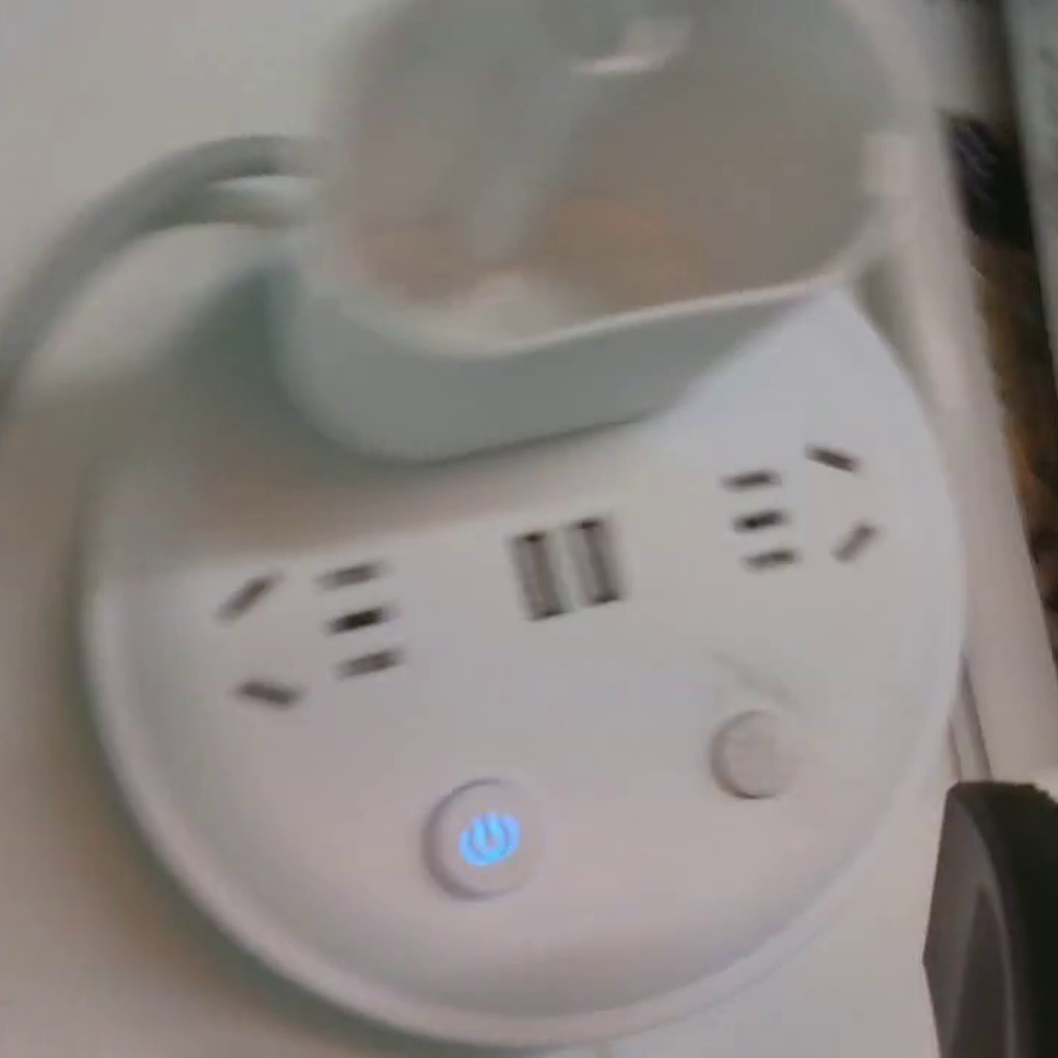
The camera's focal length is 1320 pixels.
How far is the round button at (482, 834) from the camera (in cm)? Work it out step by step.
Physical size ≈ 1.6 cm
Opposite edges: (482, 782), (482, 897)
Size in the image = 897 - 782 = 115 px
Distance = focal length · physical size / size in the image = 1320 · 1.6 / 115 = 18.4 cm
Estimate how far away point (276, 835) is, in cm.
18.2
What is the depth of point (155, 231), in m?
0.217
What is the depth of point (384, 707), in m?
0.187
